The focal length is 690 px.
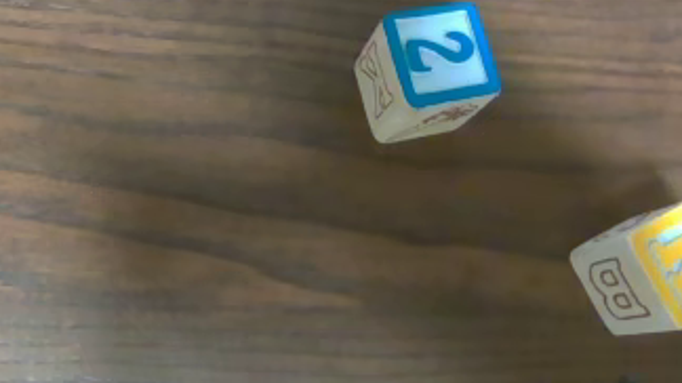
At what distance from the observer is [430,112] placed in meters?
0.204

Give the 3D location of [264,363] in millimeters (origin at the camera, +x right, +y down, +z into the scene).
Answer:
(-23, 51, 198)

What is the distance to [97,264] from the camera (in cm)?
19.3

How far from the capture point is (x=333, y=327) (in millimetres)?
206

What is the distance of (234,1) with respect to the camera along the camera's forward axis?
0.227 metres

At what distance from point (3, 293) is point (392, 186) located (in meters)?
0.123

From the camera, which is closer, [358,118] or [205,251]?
[205,251]

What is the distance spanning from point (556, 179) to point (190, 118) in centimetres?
12.2

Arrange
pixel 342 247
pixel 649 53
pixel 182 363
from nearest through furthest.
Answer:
1. pixel 182 363
2. pixel 342 247
3. pixel 649 53

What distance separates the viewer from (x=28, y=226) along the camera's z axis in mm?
191

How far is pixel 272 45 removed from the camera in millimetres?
226

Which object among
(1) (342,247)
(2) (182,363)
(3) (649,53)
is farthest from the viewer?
(3) (649,53)

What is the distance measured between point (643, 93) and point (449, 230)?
0.292 feet

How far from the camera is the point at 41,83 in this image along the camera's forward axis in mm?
203

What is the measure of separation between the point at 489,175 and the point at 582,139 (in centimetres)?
3.7

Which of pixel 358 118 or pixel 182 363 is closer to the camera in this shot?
pixel 182 363

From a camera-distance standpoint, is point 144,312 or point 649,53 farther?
point 649,53

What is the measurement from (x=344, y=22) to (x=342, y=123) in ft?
0.117

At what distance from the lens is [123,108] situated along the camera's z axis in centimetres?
20.8

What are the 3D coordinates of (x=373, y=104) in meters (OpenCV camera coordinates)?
(0.009, -0.027, 0.219)

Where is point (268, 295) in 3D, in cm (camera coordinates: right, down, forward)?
(-2.2, 3.1, 20.4)

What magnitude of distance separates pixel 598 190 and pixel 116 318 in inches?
6.38

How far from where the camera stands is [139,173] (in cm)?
20.3
